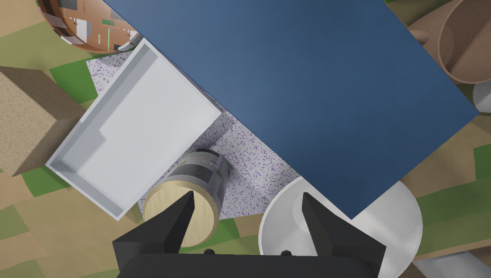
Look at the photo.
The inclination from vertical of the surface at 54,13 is 16 degrees.
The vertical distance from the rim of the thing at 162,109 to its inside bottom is 17 mm.
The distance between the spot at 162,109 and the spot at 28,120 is 148 mm.
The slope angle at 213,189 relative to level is 90 degrees.
